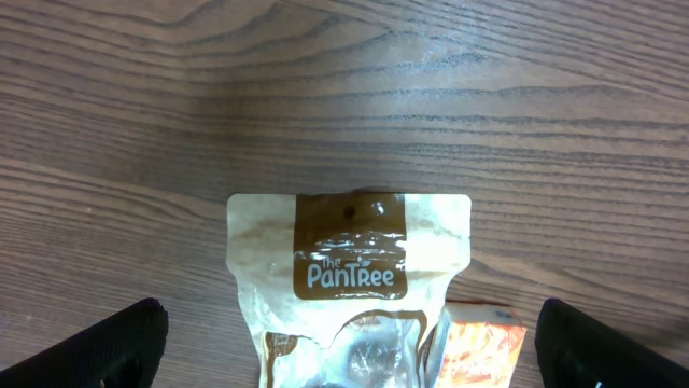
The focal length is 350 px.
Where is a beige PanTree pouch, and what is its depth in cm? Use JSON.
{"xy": [346, 260], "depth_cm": 21.2}
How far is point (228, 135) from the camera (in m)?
0.21
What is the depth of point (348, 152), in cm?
21.5
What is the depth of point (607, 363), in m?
0.07
